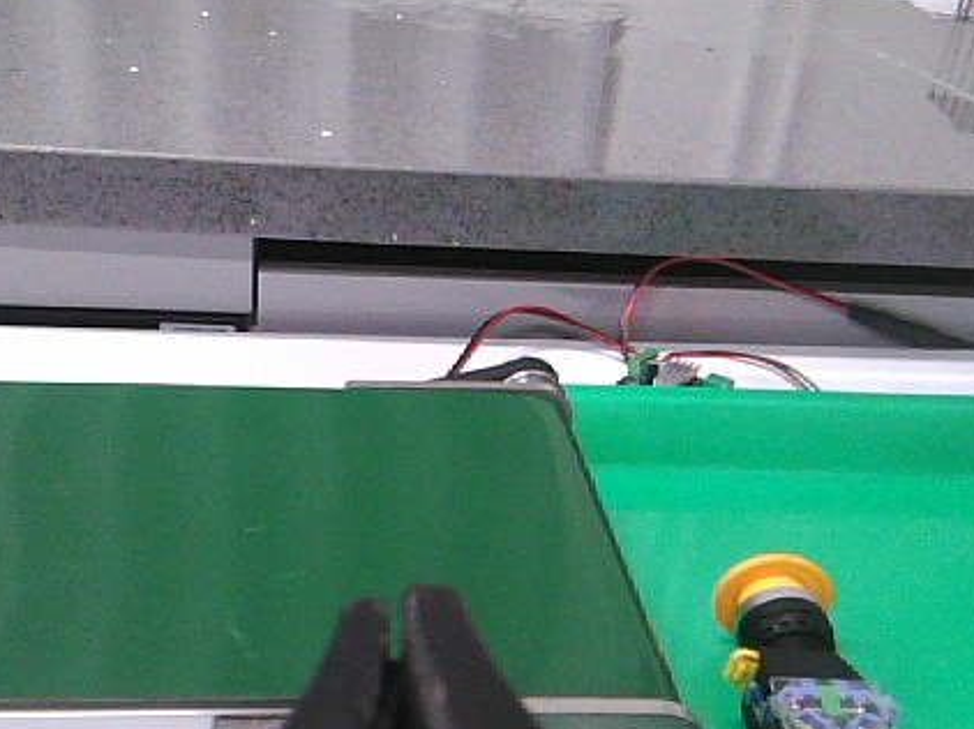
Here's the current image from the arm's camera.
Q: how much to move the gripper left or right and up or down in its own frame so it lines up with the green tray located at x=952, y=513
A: right by 22.2 centimeters / down by 14.5 centimeters
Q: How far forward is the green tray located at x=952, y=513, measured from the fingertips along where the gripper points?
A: roughly 31.8 centimeters
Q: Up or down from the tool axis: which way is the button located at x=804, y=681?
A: down
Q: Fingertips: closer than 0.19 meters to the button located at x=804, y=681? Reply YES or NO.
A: NO
